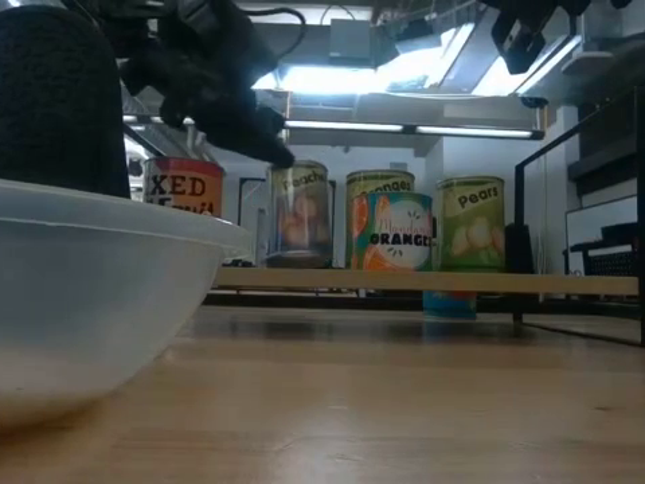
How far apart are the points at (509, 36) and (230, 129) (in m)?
0.276
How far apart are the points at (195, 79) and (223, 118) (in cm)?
6.2
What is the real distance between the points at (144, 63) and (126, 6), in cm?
5.5
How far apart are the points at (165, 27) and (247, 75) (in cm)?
10.9
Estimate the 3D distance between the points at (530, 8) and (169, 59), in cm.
34.1
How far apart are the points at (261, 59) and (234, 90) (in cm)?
4.2
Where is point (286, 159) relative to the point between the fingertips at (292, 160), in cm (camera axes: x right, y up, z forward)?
-0.5, 0.1, -0.4
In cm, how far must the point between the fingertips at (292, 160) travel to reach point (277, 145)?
2.1
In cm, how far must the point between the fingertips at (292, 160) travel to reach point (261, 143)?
3.5
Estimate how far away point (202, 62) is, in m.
0.446
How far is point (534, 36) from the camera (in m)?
0.385
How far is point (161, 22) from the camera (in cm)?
46.7
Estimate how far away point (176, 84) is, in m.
0.375
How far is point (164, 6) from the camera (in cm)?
45.5
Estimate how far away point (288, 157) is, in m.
0.439
